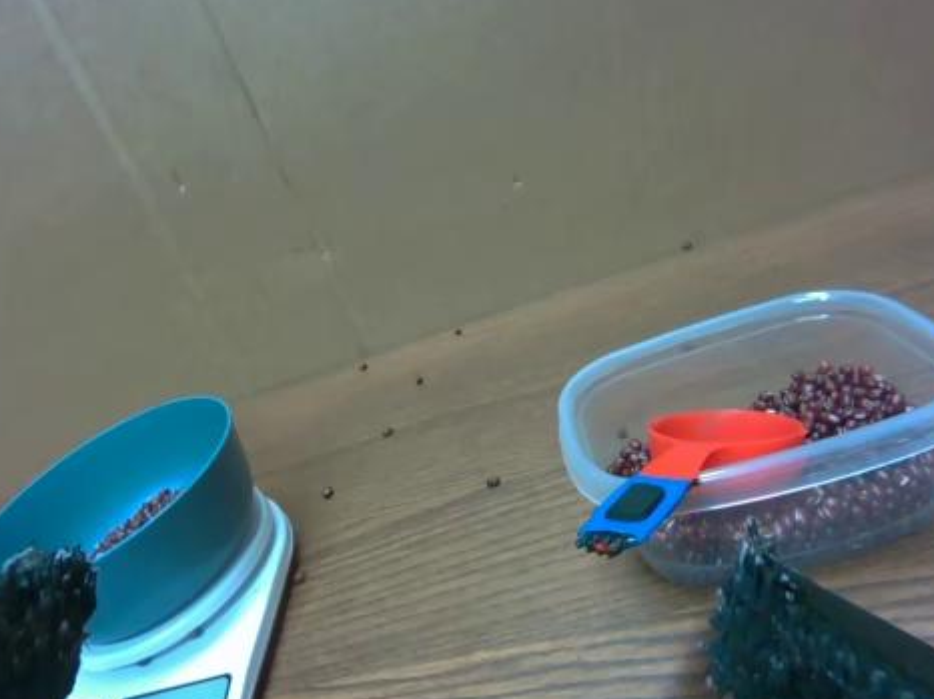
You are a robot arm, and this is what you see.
(1) For the blue bowl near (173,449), what's the left/right correction for the gripper?
Solution: left 17.0 centimetres
(2) What is the lateral distance, with direction, from the gripper tips to the white scale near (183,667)?
Solution: left 12.1 centimetres
(3) What is the remaining forward travel for the fingers to reach the white scale?
Solution: 16.7 centimetres
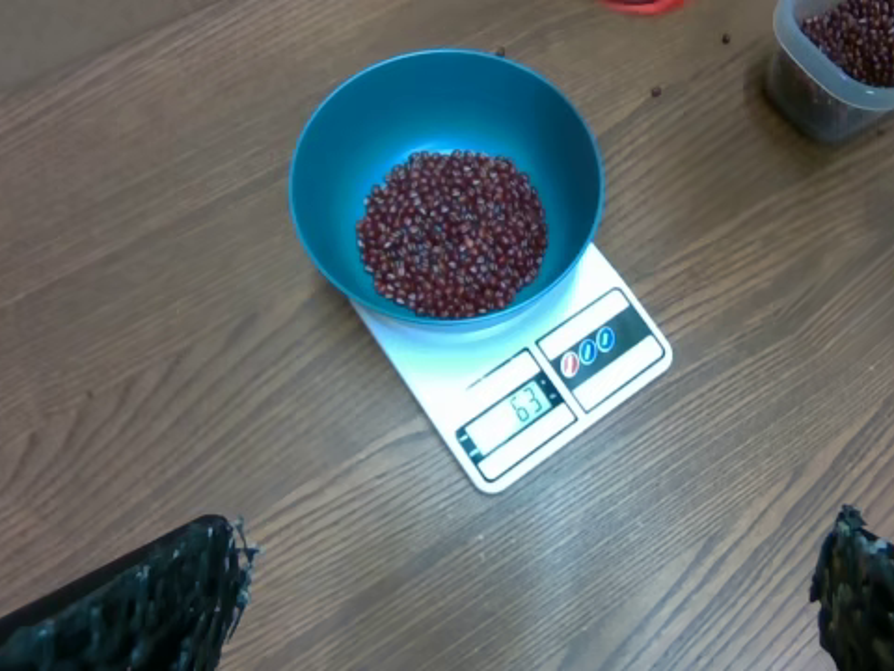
(4) For the blue bowl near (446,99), what's the left/right correction for the gripper?
Solution: left 5.6 centimetres
(5) What is the lateral distance, with direction, from the gripper tips to the white scale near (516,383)?
Solution: left 1.2 centimetres
(6) What is the remaining forward travel for the fingers to reach the white scale?
Solution: 25.4 centimetres
